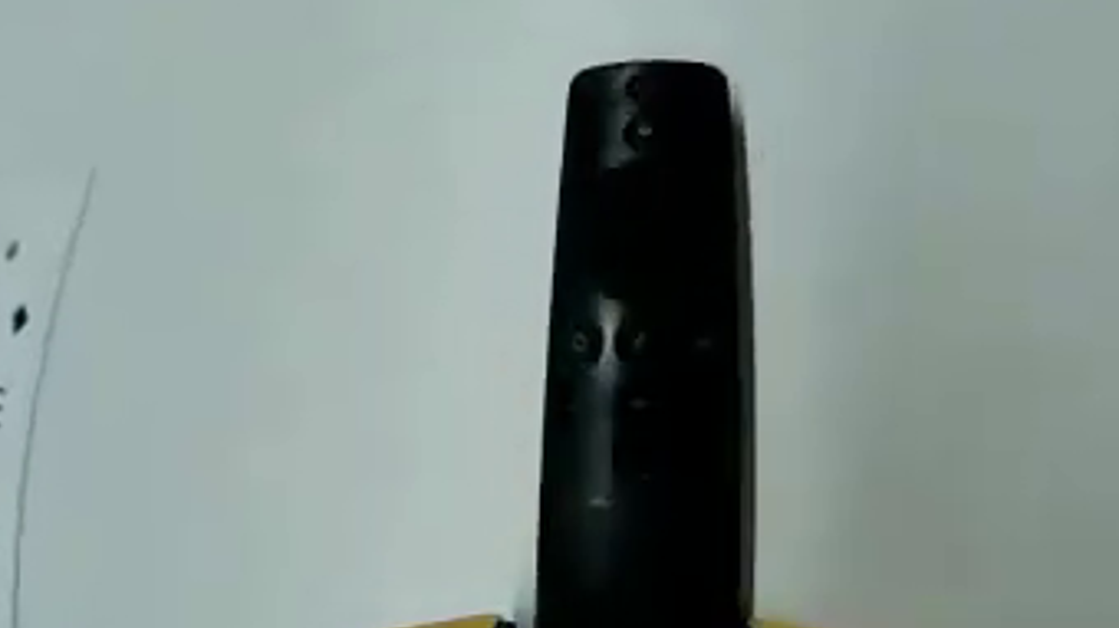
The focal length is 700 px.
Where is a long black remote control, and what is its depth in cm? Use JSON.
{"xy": [640, 583], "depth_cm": 11.1}
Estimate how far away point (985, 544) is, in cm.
12.6
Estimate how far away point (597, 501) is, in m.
0.12
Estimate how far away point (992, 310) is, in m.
0.14
